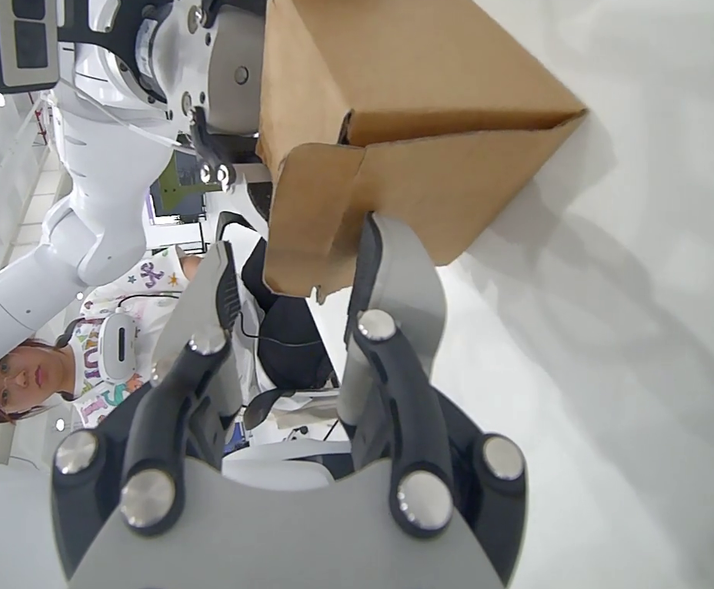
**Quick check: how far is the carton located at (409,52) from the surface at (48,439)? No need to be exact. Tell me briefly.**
The straight-line distance between the carton located at (409,52) and the surface at (48,439) is 5377 mm.

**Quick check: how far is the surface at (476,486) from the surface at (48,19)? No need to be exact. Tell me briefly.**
The straight-line distance between the surface at (476,486) and the surface at (48,19) is 199 mm.

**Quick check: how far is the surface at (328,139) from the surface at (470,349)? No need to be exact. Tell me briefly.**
The straight-line distance between the surface at (328,139) and the surface at (470,349) is 134 mm.

